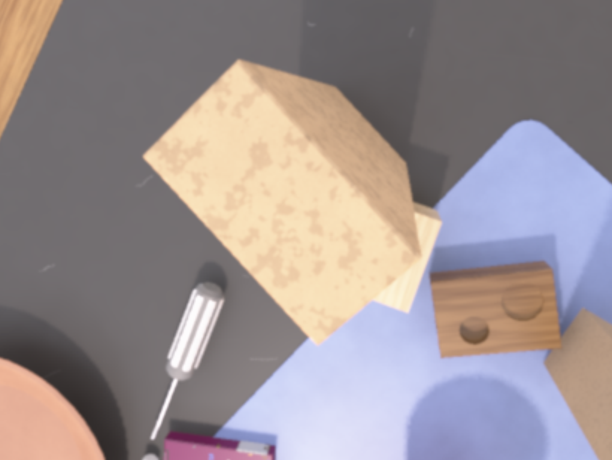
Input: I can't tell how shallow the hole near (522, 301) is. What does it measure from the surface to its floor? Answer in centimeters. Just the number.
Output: 0.3
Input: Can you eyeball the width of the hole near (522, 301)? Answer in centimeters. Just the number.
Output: 2.4
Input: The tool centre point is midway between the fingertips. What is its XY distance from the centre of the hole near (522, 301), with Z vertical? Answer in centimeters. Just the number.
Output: 12.3
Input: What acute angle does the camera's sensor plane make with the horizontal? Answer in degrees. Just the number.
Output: 15
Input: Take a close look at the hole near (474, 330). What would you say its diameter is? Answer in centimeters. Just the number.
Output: 1.8
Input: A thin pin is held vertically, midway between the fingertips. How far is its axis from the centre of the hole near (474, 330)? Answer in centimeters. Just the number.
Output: 12.2
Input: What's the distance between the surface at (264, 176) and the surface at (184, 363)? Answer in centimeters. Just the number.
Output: 27.4
